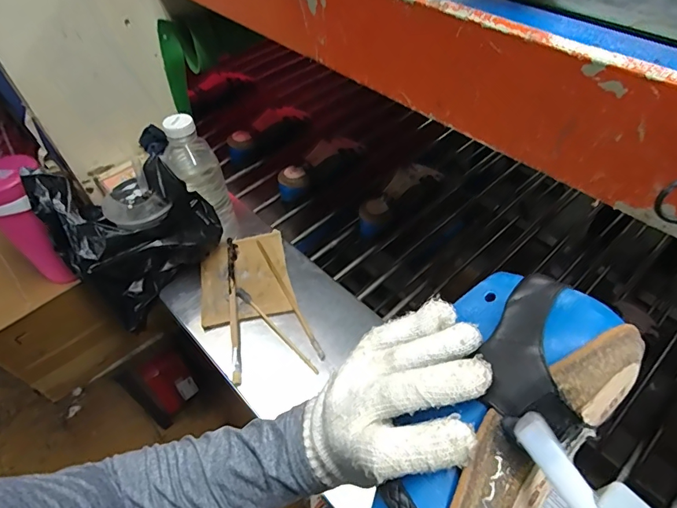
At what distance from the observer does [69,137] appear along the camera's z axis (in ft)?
2.587

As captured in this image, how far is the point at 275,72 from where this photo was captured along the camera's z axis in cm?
137.0

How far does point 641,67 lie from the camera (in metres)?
0.266

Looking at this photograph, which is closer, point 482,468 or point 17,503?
point 482,468

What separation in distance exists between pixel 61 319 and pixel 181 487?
2.473 ft

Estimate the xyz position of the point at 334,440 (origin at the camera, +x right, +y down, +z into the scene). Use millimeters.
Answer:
(-3, 108, 252)

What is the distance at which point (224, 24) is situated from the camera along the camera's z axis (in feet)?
2.639

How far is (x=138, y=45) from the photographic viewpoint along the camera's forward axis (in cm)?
78.2

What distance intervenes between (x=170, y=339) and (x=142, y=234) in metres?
0.553

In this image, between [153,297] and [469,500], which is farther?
[153,297]

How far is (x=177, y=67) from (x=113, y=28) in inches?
5.33

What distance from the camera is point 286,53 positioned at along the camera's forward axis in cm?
141.0

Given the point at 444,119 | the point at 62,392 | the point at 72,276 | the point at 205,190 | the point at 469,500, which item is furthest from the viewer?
the point at 62,392

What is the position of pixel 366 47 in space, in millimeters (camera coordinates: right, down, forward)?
(29, -210, 443)

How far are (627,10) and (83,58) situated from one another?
775 mm

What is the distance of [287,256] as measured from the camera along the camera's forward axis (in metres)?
0.815

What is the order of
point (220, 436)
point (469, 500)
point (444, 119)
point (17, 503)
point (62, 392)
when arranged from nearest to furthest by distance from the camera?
point (469, 500) < point (17, 503) < point (220, 436) < point (444, 119) < point (62, 392)

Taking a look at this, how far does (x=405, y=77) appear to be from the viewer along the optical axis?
1.390 feet

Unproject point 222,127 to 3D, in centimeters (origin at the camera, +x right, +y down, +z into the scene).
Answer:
(-32.0, -35.0, 120.1)

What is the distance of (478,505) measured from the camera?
0.672 ft

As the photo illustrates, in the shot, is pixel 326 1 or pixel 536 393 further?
pixel 326 1

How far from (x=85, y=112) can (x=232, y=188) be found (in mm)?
348

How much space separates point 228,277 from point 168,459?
434 millimetres
